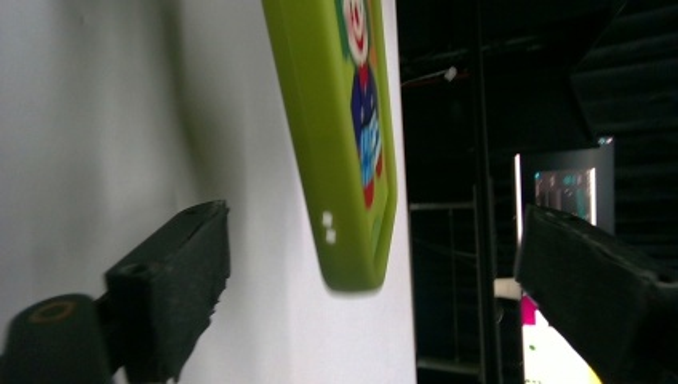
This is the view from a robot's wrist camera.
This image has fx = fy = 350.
**Question:** camera distance: the case seen at x=352, y=160 less than the spot at x=189, y=106?
**Answer:** yes

**Question:** Which of the two, the spot at x=27, y=40 or the spot at x=501, y=20, is further from the camera? Answer in a sentence.
**Answer:** Seen from the camera, of the spot at x=27, y=40 and the spot at x=501, y=20 the further one is the spot at x=501, y=20.

**Question:** What distance is there between the spot at x=189, y=106 and the case seen at x=352, y=160? Roughly is fine. Answer in a sentence.
**Answer:** As the crow flies, the spot at x=189, y=106 to the case seen at x=352, y=160 is 9 cm.

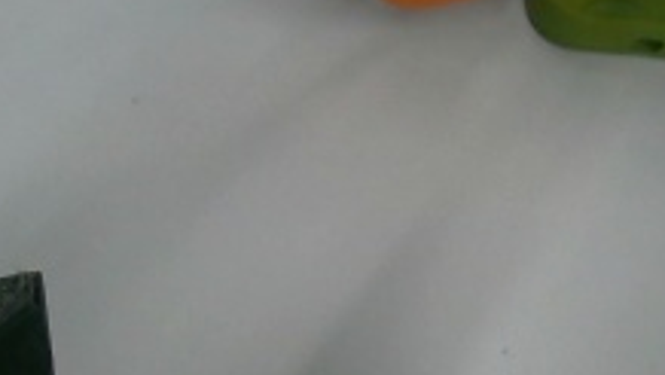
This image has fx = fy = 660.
**Question:** What distance is there between the spot at x=407, y=65 and the spot at x=129, y=178? Roughly is fine. Answer in a sentence.
**Answer:** As the crow flies, the spot at x=407, y=65 to the spot at x=129, y=178 is 9 cm.

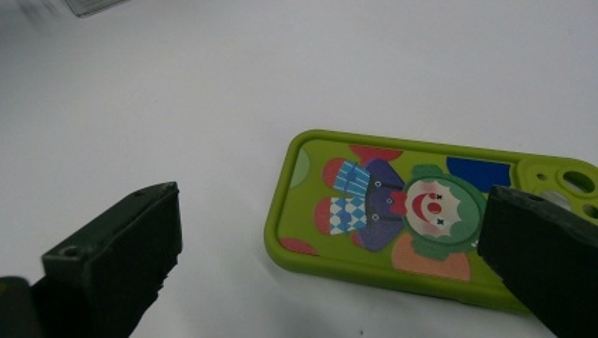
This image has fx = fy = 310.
**Question:** What distance is there between the spot at x=571, y=231 and the spot at x=160, y=278? Roughly is fine. Answer in a sentence.
**Answer:** As the crow flies, the spot at x=571, y=231 to the spot at x=160, y=278 is 9 cm.

